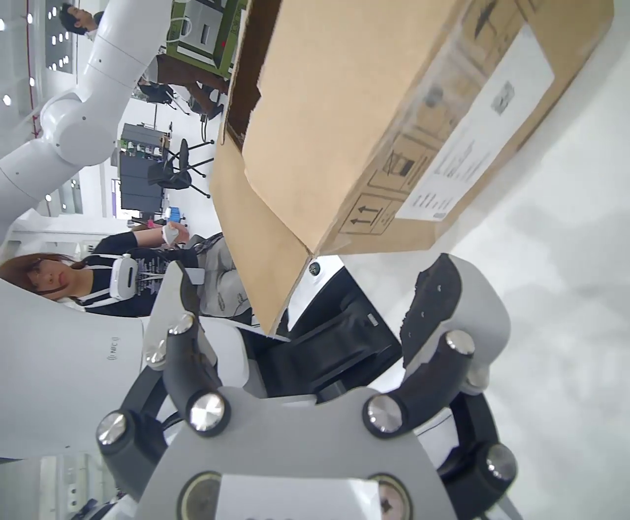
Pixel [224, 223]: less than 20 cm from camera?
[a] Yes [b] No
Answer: [b] No
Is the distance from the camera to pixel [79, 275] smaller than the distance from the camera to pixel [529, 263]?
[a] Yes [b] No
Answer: [b] No
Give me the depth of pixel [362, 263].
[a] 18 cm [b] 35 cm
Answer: [b] 35 cm
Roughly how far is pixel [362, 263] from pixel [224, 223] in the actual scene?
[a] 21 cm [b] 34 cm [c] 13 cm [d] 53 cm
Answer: [a] 21 cm
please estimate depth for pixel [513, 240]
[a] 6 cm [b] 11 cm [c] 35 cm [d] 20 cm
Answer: [d] 20 cm
